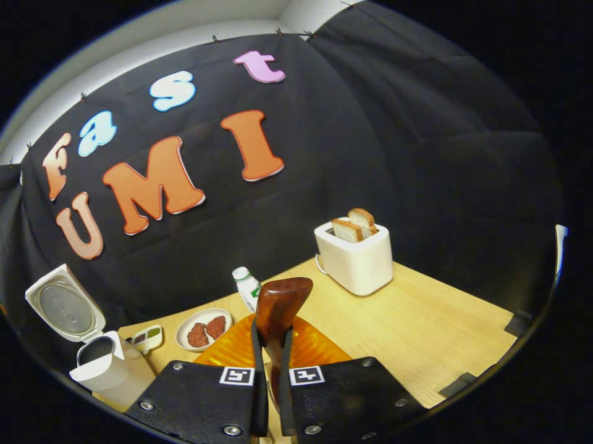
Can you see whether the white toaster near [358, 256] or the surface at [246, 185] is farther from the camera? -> the surface at [246, 185]
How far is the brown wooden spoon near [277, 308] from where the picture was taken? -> 0.10 m
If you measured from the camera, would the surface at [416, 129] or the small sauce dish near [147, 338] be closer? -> the small sauce dish near [147, 338]
